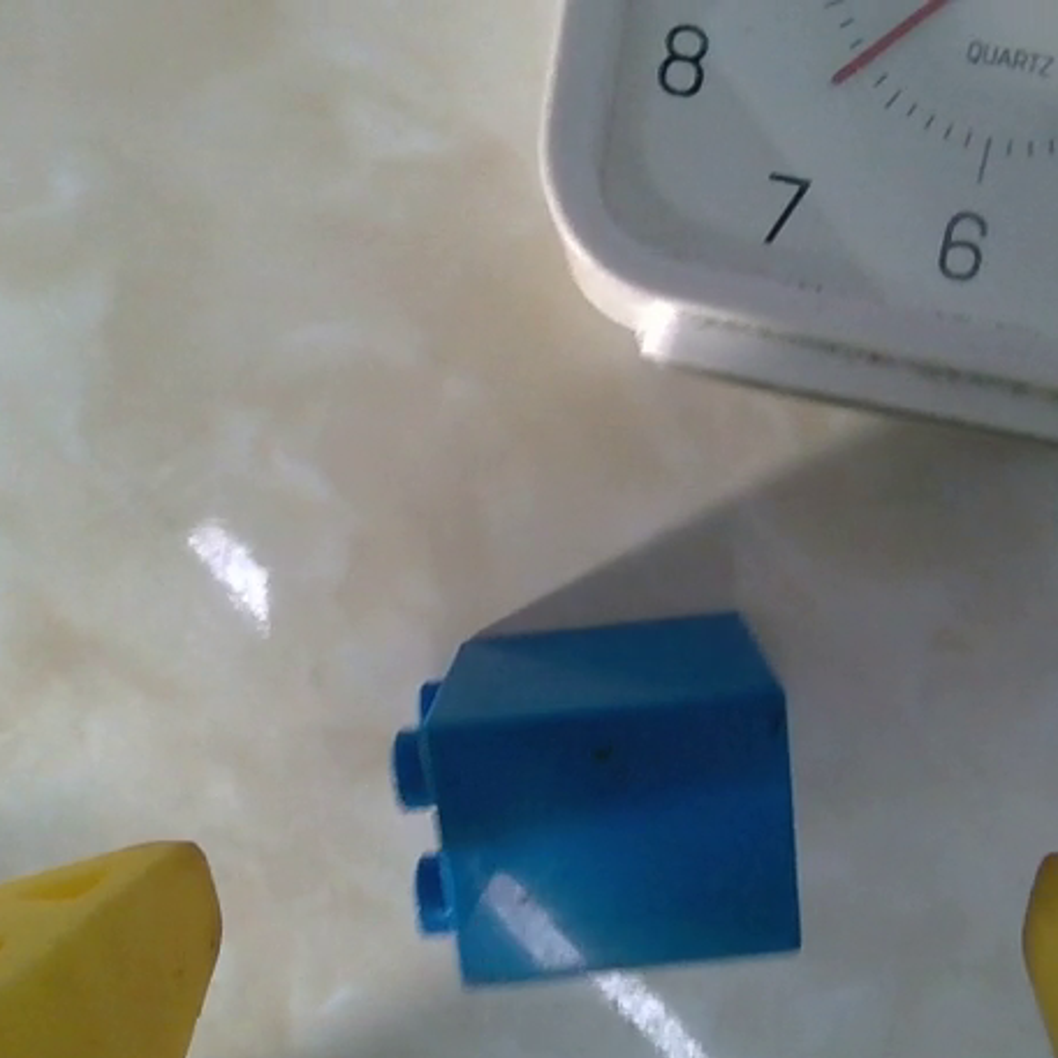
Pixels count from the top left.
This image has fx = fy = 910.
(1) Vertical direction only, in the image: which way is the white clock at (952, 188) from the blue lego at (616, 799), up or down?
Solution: up
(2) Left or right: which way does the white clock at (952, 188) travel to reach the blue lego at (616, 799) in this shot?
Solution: left
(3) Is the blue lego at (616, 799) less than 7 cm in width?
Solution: Yes
